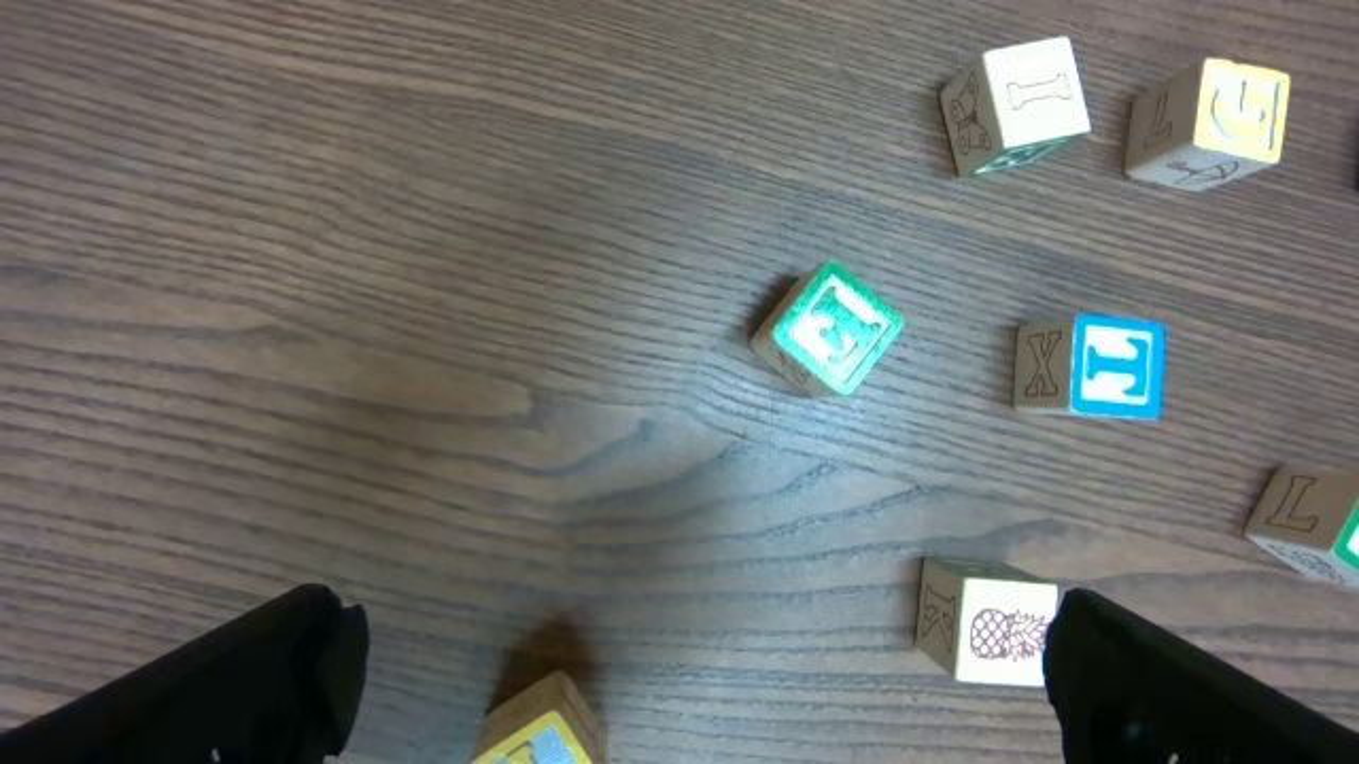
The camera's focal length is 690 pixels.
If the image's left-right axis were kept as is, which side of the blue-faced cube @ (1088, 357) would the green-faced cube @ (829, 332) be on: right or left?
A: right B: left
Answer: B: left
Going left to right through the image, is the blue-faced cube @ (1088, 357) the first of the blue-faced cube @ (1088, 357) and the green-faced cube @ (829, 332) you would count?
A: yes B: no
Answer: B: no
